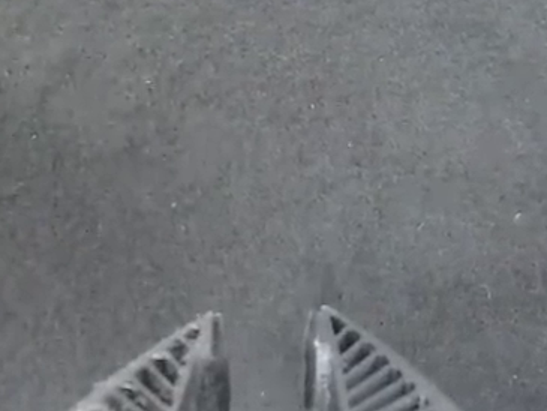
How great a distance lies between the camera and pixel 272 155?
19.0 cm

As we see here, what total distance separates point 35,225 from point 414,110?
0.109m

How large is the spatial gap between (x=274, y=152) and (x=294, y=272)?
3.5 cm

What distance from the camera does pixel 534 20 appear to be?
204mm

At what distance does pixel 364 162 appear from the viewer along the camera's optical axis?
18.8cm

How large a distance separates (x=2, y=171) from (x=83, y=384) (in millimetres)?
64

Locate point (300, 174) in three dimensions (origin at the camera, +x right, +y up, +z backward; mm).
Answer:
(7, 8, -187)

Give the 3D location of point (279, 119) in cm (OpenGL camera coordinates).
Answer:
(0.2, 2.4, -19.4)

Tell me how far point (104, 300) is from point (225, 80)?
0.072 m

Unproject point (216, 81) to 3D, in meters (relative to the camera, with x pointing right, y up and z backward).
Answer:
(-0.016, 0.036, -0.199)

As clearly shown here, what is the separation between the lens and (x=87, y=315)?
0.173 metres

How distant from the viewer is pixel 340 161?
0.189 meters

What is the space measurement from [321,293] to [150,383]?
0.226 ft

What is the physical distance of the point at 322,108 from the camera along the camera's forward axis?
195 millimetres

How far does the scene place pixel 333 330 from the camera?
0.423ft

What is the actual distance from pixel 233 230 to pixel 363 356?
7.0 cm

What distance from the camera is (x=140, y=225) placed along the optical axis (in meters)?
0.182

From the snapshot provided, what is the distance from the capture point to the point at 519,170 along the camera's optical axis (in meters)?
0.186
